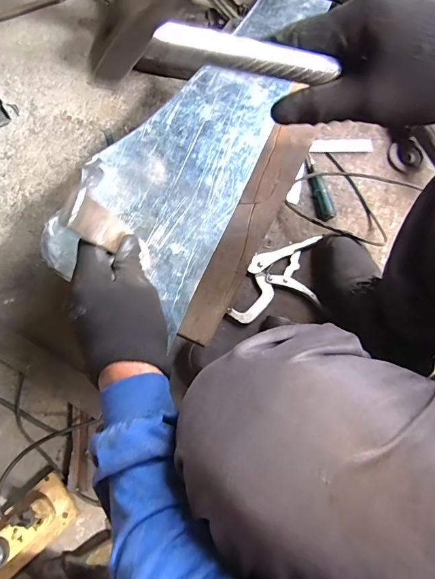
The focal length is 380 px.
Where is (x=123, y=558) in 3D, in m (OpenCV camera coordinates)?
(-0.062, 0.170, 0.259)

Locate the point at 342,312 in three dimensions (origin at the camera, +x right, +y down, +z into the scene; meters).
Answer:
(0.231, 0.036, 0.747)

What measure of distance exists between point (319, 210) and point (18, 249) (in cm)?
61.4

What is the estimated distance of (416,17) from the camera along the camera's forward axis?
237mm

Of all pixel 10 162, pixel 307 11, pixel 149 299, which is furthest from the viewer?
pixel 10 162

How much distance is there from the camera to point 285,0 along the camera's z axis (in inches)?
21.33

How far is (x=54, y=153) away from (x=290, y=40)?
2.074ft

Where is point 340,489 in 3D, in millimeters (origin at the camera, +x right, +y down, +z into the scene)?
(63, 103, 217)

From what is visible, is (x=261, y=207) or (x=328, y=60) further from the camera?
(x=261, y=207)

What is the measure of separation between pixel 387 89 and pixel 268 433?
0.225 m

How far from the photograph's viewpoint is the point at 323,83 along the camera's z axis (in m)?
0.268

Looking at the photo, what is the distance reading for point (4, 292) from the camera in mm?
695

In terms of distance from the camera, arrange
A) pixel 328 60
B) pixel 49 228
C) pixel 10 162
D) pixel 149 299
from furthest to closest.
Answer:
1. pixel 10 162
2. pixel 49 228
3. pixel 149 299
4. pixel 328 60

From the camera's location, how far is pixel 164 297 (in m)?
0.436

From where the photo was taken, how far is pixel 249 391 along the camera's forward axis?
0.233 m

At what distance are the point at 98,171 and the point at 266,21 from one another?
0.335 metres

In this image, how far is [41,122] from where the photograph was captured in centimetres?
75.8

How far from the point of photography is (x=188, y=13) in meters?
0.729

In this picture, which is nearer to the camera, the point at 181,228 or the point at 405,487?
the point at 405,487

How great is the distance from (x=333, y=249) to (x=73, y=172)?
0.542 meters

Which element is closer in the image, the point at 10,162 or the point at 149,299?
the point at 149,299

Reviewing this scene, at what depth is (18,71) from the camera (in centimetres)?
77.5

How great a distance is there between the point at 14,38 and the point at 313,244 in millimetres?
809
